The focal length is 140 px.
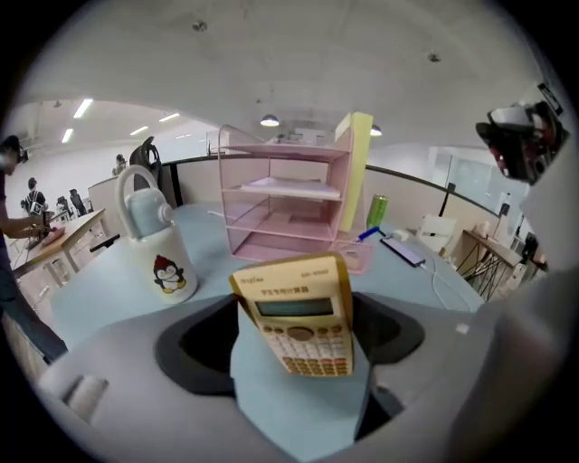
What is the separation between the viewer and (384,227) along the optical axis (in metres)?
0.550

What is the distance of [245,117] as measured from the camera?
382.6cm

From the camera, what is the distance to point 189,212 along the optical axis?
578mm

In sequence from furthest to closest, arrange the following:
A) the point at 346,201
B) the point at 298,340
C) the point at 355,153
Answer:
the point at 346,201
the point at 355,153
the point at 298,340

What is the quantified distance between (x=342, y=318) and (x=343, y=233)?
0.233 m

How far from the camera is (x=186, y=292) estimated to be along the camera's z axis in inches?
7.43

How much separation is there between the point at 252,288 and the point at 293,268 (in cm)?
3.0

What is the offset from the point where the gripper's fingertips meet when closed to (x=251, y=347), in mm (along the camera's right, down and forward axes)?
(-60, 105, 35)

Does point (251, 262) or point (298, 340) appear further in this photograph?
point (251, 262)

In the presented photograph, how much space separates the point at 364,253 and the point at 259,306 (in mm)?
252

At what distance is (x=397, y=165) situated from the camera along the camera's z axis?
147.65 inches

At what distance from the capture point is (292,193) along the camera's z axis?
0.230 m

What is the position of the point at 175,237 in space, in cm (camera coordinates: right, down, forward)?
(-17.3, 1.1, 16.7)

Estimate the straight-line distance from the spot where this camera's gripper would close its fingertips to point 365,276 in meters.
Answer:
0.239

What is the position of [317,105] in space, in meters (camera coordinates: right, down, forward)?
(0.845, -3.912, 3.337)

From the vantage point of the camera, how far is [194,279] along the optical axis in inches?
8.37

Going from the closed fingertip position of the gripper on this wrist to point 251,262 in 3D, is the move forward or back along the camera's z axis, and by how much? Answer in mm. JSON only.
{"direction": "forward", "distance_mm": 192}

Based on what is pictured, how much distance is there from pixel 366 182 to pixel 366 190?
0.044 meters

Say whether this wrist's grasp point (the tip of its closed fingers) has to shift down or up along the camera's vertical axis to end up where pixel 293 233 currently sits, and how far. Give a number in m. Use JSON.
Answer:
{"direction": "up", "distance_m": 0.046}

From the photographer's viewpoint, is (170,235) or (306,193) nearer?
(170,235)

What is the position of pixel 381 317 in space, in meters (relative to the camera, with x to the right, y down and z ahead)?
(0.051, 0.050, 0.061)

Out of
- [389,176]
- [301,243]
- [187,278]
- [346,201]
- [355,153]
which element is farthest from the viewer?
[389,176]

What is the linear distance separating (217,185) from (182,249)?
0.619 meters

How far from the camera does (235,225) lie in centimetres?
28.1

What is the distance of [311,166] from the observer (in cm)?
62.5

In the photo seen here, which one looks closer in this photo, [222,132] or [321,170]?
[222,132]

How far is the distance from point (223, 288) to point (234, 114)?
17.123 ft
